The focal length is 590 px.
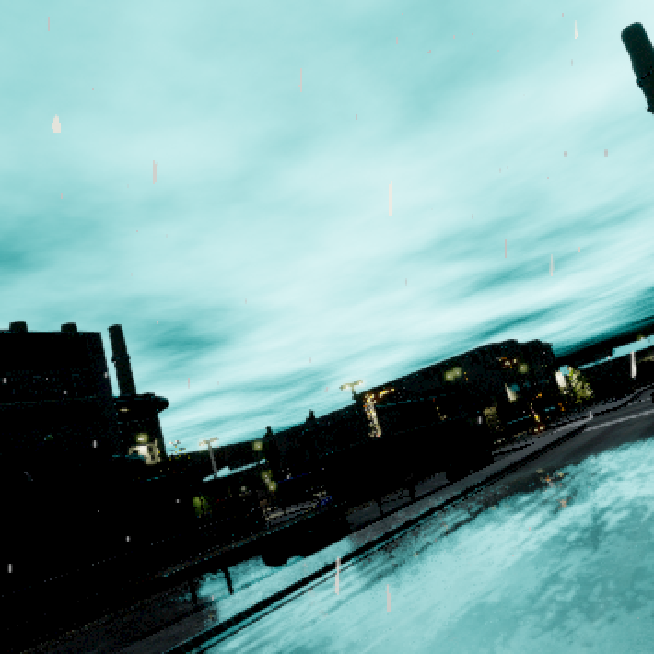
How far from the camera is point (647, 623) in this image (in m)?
7.01

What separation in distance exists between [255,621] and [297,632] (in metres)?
2.85

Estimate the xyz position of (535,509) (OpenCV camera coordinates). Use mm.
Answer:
(6369, 5478, 17447)

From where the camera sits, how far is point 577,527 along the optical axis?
1324 centimetres

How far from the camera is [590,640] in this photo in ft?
23.4

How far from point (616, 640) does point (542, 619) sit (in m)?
1.58

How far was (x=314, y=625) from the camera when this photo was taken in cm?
1254

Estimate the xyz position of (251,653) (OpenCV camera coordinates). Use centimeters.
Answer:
(-141, 643, 1205)

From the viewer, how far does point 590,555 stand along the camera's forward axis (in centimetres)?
1071

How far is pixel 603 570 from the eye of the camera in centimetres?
960

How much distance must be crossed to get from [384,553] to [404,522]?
12.5ft

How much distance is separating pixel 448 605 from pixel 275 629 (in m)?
4.58

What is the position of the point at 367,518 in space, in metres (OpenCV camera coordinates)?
(2.48, 10.68, 33.26)

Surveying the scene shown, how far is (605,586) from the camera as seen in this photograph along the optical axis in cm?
880

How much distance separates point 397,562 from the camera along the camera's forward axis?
53.6 ft

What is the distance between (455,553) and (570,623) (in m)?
7.27

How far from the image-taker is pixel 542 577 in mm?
10368

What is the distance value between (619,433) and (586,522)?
865 inches
